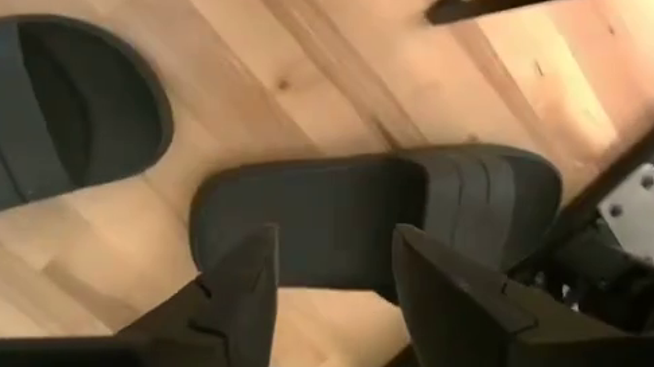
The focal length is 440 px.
> Judging by depth only, is the black slide near (381,215) nearer to the viewer than the surface at (600,199)? Write 1 for yes and 0 for no.
1
> Along the viewing direction, how far away is the surface at (146,78)? A rough figure will do.
240 mm
> Which is the more faraway one, the surface at (419,313) or the surface at (74,3)?
the surface at (74,3)
> the depth at the surface at (61,77)? A rough figure will do.
232 mm
> please estimate depth for the surface at (623,297)
A rough figure will do.
265 mm
> What is the direct line distance between the surface at (74,3) and the black slide near (381,215)? A rough figure will do.
212 mm
> From the surface at (419,313), how far is the surface at (600,199)? A rough figure will do.
287 mm
> How much distance separates the camera from the surface at (283,186)? A rough figure will do.
267 mm
